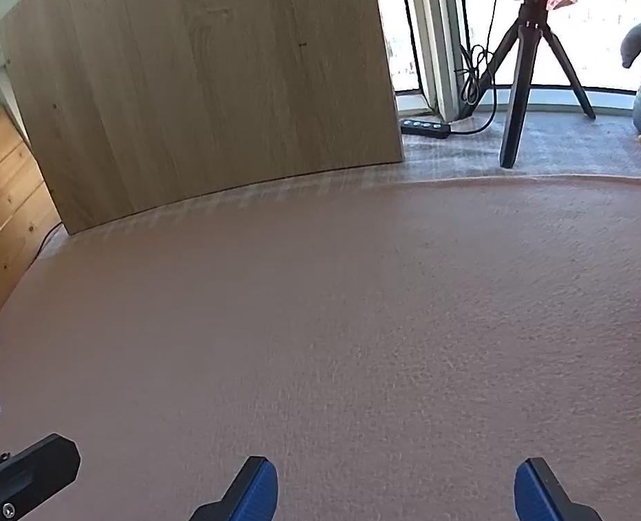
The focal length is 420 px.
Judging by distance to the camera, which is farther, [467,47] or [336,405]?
[467,47]

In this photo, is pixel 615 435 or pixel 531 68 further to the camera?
pixel 531 68

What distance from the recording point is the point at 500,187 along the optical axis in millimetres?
382

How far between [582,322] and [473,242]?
11.4 cm

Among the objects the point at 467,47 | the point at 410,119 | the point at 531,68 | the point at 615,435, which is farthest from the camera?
the point at 410,119

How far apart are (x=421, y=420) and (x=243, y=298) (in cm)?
19.3

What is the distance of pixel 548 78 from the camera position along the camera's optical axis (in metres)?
0.493

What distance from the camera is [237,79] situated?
0.455m

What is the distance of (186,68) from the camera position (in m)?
0.458

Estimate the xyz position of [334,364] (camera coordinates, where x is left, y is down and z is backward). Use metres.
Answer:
(-0.009, 0.070, -0.281)

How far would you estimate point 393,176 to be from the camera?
0.445 metres

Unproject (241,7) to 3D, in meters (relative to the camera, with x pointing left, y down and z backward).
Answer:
(0.097, -0.283, -0.407)

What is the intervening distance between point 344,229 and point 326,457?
0.712ft

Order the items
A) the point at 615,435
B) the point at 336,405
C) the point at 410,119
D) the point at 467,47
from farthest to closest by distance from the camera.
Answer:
1. the point at 410,119
2. the point at 467,47
3. the point at 336,405
4. the point at 615,435

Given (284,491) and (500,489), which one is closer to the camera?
(500,489)

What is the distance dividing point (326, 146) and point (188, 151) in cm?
17.9

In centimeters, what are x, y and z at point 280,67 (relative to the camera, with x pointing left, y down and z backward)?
(5.1, -21.5, -43.7)

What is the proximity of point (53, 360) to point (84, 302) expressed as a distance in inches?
3.21

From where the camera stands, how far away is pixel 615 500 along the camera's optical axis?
0.155 meters

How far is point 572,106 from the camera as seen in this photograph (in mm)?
475

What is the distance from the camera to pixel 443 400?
237 millimetres

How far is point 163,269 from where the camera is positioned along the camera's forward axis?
44.5 cm

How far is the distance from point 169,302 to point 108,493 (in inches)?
7.45
